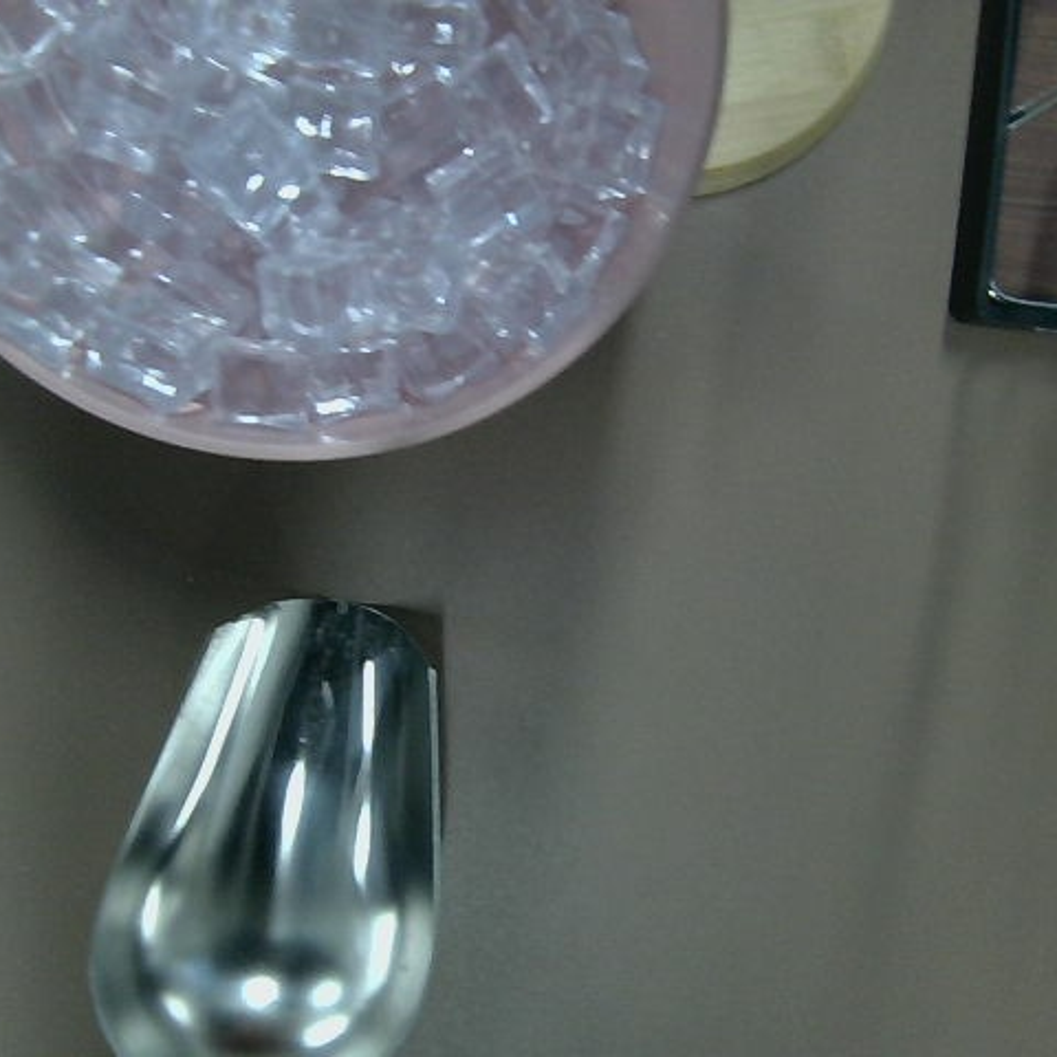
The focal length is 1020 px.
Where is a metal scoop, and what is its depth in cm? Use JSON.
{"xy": [267, 914], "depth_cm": 31.1}
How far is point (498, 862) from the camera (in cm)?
34.3
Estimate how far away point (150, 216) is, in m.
0.26
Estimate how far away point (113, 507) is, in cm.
32.6
